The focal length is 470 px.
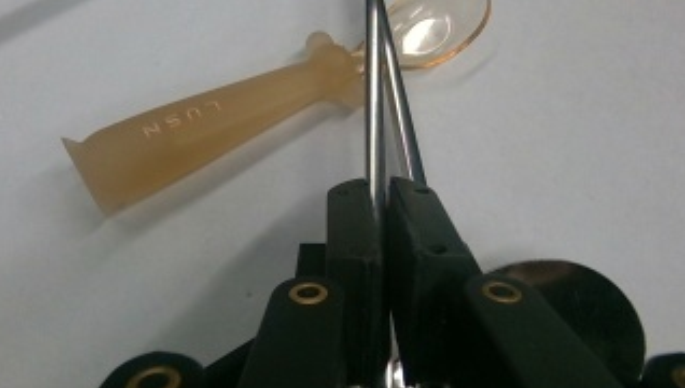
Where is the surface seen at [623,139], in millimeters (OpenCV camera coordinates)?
(94, -18, 156)

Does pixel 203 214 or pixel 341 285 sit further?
pixel 203 214

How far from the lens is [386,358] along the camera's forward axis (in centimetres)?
8.9

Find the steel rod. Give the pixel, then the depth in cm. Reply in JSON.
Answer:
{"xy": [373, 67], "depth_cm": 13.3}

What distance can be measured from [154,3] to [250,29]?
3.3cm

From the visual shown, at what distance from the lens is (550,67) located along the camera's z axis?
165 mm

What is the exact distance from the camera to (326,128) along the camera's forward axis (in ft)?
0.458

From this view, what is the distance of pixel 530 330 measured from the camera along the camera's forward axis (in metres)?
0.061

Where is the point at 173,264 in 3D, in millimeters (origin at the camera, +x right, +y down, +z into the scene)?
(-42, 17, 116)

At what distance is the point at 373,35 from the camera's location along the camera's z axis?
0.137 metres

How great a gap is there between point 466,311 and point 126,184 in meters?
0.085

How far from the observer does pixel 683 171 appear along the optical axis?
0.509 ft

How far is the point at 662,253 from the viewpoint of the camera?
0.140 metres

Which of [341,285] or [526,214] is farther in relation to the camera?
[526,214]

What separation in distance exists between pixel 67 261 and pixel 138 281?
1.8cm

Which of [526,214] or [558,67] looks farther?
[558,67]

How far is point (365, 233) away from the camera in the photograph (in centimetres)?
8.2

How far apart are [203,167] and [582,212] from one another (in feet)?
0.367

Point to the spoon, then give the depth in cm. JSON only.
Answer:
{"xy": [233, 117], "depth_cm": 12.5}
